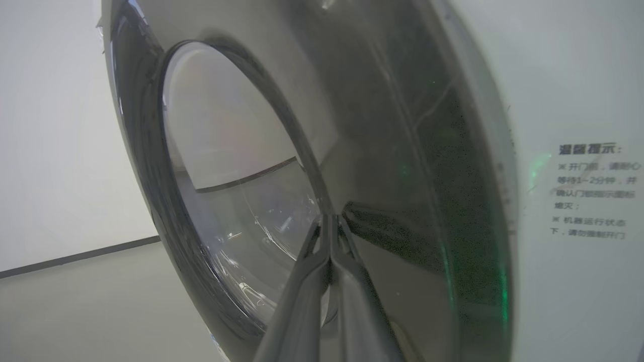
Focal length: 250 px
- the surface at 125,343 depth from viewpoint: 27.8 inches
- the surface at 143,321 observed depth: 30.8 inches
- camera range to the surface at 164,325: 29.6 inches
